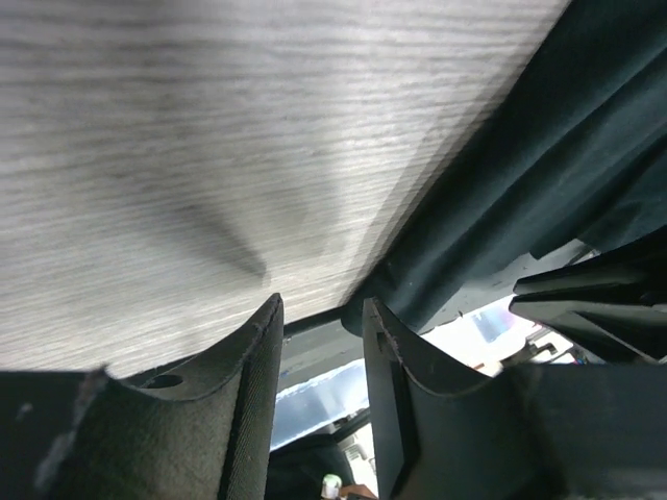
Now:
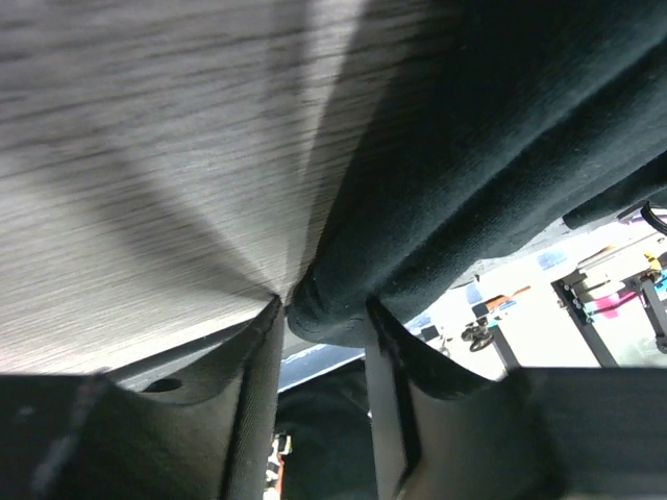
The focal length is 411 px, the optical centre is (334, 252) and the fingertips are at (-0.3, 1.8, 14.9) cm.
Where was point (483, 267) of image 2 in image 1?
[467, 302]
